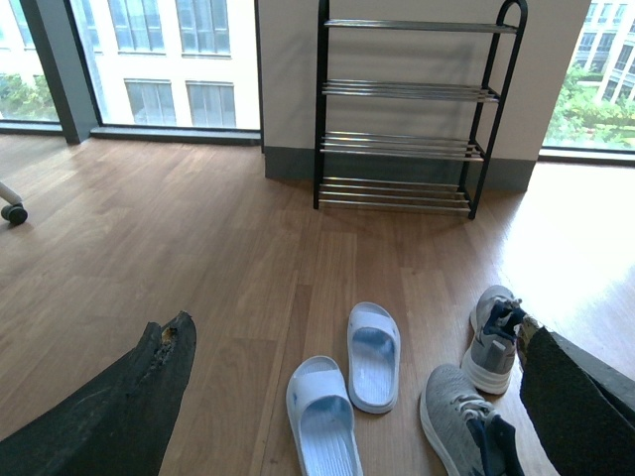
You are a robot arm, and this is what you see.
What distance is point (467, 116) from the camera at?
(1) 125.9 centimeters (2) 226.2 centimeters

1

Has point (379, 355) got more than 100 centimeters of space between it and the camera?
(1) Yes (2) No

2

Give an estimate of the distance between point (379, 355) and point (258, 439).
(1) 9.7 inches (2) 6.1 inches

1

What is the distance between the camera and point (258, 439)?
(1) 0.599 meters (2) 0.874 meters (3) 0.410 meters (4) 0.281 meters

1

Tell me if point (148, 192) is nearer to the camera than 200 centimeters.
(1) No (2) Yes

2

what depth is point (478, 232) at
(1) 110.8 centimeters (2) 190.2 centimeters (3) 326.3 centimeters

1

